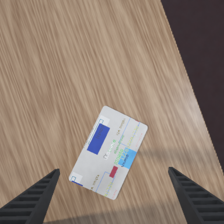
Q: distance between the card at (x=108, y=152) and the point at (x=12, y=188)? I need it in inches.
4.0
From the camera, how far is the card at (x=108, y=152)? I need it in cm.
17.2
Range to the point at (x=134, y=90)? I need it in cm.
17.9
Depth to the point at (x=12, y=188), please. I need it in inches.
6.5
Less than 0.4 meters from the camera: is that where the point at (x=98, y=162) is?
Yep.
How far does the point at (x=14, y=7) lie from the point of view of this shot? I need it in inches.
6.8
